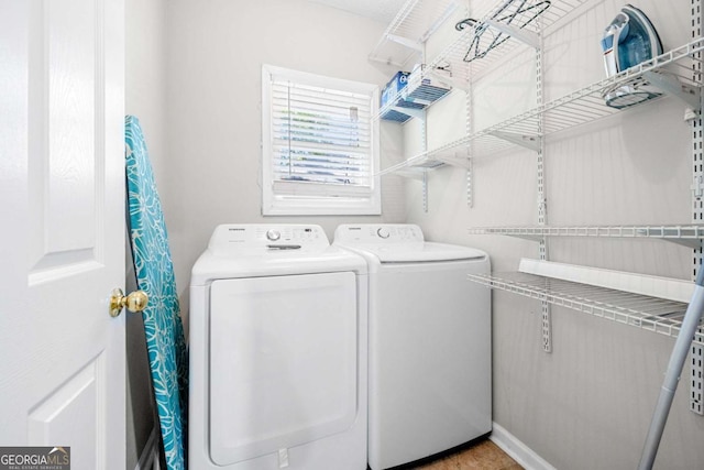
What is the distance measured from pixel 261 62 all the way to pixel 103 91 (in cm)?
160

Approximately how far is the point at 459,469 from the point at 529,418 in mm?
420

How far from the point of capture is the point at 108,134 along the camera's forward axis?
688 mm

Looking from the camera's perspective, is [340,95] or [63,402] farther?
[340,95]

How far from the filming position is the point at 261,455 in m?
1.17

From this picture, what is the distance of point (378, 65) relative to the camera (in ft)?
7.71

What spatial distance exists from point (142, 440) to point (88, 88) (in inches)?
56.6

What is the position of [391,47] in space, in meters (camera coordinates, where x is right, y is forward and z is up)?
(0.32, 2.33, 1.52)

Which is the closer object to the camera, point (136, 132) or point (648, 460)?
point (648, 460)

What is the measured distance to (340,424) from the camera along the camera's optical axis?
1.29 metres

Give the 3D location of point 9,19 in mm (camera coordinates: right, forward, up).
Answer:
(-475, 397, 299)

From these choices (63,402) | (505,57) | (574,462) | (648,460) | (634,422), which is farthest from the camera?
(505,57)

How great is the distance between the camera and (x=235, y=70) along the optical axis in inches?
76.7

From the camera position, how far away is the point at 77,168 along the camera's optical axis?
1.86 feet

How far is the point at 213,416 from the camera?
3.60 ft

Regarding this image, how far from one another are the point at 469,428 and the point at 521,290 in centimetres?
88

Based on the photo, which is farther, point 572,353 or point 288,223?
point 288,223

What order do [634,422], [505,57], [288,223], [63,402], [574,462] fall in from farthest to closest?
[288,223] > [505,57] > [574,462] > [634,422] > [63,402]

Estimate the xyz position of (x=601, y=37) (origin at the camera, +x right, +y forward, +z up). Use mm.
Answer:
(928, 1067, 733)

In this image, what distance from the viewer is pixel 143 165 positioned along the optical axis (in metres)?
1.07

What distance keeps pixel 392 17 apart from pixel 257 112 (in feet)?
4.37

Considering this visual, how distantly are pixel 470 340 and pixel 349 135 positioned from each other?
5.55ft

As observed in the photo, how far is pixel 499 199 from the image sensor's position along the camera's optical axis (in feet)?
5.03
